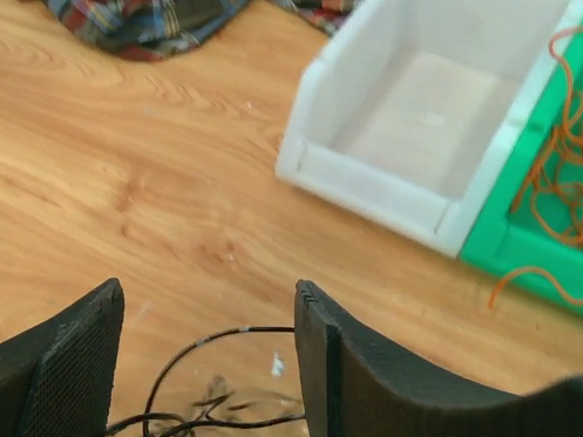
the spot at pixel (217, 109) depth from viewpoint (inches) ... 15.7
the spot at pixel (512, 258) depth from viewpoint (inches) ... 10.9
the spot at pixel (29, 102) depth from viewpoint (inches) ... 16.6
